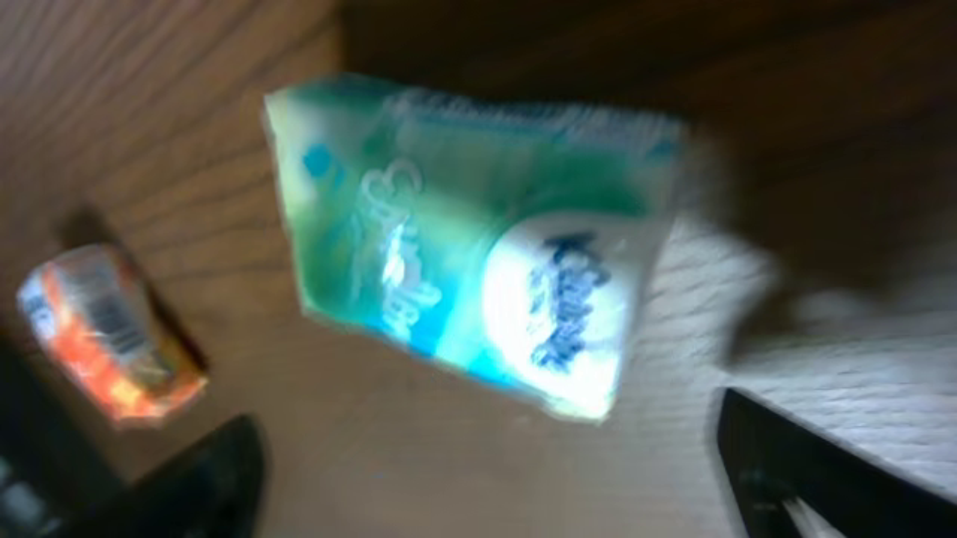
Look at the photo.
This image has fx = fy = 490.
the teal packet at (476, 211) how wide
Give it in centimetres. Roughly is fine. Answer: ~5 centimetres
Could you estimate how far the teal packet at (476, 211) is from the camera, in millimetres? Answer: ~75 millimetres
